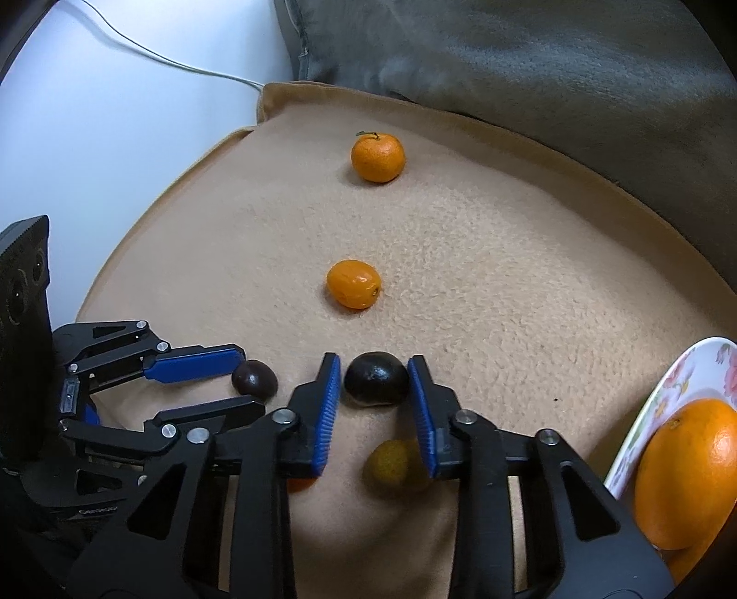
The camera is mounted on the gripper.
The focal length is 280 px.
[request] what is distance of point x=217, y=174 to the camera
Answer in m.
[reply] 0.249 meters
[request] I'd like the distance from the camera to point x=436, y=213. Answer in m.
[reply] 0.162 meters
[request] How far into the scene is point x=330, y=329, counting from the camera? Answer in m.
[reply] 0.145 meters
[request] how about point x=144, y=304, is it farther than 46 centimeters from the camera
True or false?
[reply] False
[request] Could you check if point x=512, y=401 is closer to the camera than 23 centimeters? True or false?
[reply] True
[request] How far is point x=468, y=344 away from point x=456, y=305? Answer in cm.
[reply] 2.1 centimeters
